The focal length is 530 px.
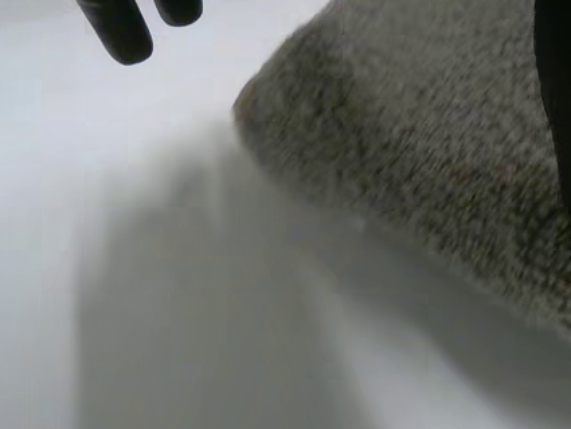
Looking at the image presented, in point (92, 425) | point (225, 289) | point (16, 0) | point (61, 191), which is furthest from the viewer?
point (16, 0)

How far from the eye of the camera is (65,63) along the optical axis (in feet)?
1.625

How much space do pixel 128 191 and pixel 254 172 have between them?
8.8 centimetres

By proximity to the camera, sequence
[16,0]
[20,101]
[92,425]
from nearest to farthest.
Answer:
[92,425] → [20,101] → [16,0]

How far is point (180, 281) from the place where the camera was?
12.67 inches

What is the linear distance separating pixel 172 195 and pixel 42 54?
244mm

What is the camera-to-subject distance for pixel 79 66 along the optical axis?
493 mm

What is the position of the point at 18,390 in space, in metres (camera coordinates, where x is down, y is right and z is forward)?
(0.088, -0.133, 0.283)

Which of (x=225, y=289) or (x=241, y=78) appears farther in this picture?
(x=241, y=78)

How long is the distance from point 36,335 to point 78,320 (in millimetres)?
22

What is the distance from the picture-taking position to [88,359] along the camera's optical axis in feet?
0.956

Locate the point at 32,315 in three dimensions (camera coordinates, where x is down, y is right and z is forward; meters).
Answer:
(0.056, -0.140, 0.314)

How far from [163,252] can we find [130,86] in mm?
194

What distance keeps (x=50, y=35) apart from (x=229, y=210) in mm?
312

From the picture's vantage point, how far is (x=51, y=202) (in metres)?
0.377

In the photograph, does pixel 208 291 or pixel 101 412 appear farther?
pixel 208 291

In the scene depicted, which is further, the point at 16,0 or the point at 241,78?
the point at 16,0

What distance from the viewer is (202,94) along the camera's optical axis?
0.455m

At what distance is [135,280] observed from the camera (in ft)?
1.069

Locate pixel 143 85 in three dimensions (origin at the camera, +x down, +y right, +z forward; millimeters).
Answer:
(-112, -122, 468)

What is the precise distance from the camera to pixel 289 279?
31.6 centimetres

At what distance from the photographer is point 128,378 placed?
0.282m

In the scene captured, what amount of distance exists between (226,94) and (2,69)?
20.9 cm
